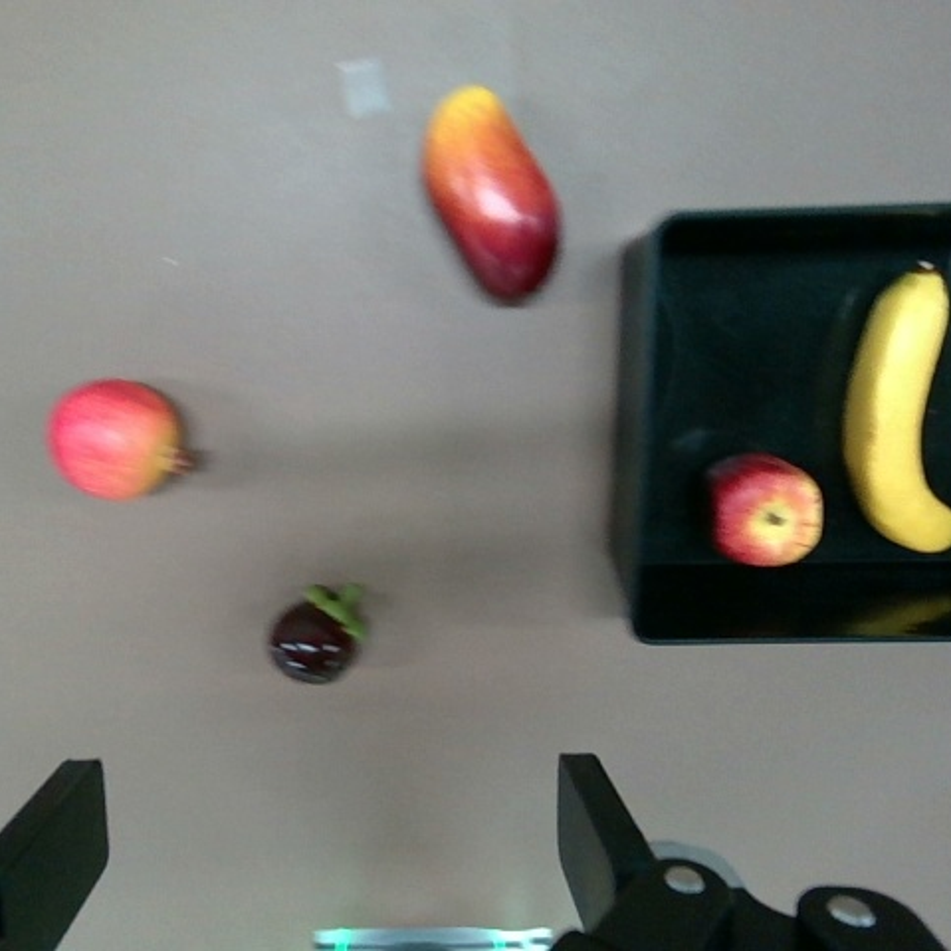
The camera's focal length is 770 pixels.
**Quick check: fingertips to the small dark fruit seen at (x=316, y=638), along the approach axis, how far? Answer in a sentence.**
The small dark fruit seen at (x=316, y=638) lies ahead of the gripper tips, along the gripper axis, by 34.3 cm.

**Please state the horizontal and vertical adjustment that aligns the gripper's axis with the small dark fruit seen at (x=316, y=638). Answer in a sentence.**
The sideways and vertical offset from the gripper's axis to the small dark fruit seen at (x=316, y=638) is 3.6 cm to the left and 7.1 cm down.

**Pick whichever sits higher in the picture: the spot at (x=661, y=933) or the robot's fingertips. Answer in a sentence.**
The robot's fingertips are higher in the picture.

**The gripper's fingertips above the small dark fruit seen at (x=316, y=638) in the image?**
No.

